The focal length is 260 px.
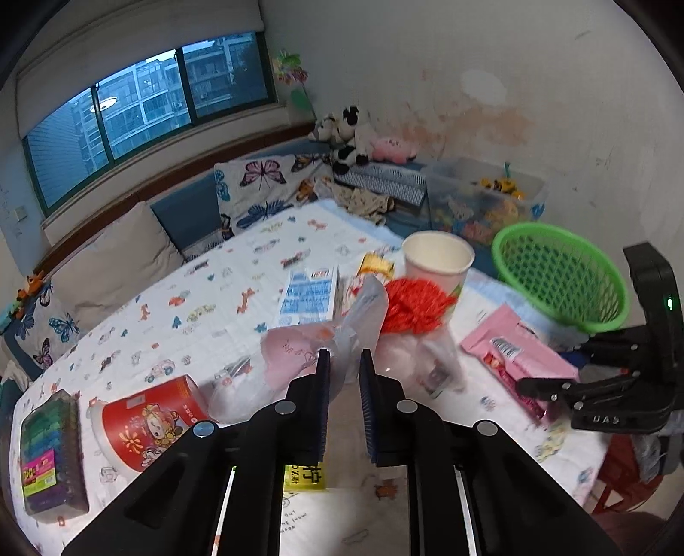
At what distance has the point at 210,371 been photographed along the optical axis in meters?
0.271

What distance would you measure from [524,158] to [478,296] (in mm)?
862

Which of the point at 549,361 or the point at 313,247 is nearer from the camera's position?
the point at 549,361

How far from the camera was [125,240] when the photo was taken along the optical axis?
79.0 cm

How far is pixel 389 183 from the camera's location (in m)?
1.144

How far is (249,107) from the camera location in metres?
1.683

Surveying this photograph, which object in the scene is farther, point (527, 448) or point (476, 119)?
point (476, 119)

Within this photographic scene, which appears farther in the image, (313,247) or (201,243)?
(201,243)

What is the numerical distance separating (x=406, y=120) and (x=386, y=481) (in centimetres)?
136.7

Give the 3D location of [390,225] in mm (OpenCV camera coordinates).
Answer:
(203, -224, 1094)

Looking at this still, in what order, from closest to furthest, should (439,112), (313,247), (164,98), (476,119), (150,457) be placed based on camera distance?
(150,457), (313,247), (476,119), (439,112), (164,98)

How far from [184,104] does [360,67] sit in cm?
128.4

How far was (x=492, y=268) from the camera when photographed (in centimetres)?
78.5

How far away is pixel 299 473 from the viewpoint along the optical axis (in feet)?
0.465

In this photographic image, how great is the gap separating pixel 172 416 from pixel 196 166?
1453 millimetres

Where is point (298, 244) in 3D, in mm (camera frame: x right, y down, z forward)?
(-78, -60, 466)

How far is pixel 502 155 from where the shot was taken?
2.761ft

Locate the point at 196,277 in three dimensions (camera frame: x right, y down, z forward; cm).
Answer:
(-27.2, -0.3, 44.1)

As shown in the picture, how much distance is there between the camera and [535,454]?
0.470 feet

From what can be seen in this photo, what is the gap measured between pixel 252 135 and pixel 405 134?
3.403ft

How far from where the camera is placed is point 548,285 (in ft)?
1.446

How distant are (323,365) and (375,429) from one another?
0.138 ft

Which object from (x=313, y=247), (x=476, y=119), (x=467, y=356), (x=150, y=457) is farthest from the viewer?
(x=476, y=119)
